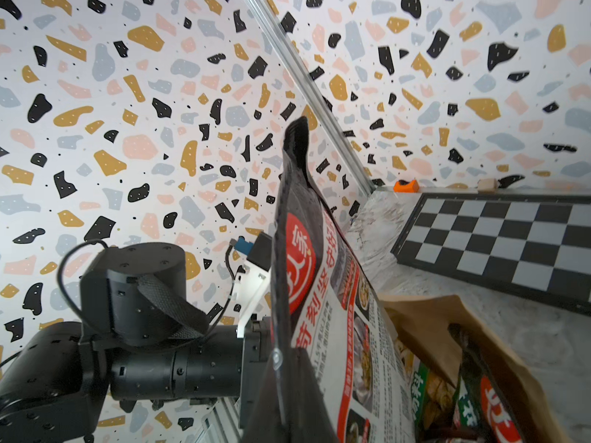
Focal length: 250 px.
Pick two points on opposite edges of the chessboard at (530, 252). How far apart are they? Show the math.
Actual size: about 18.0 cm
Opposite edges: (519, 296), (546, 195)
Apparent size = sqrt((546 - 519)^2 + (296 - 195)^2) = 105 px
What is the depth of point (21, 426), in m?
0.158
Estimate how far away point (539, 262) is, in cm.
38.5
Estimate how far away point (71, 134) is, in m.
0.464
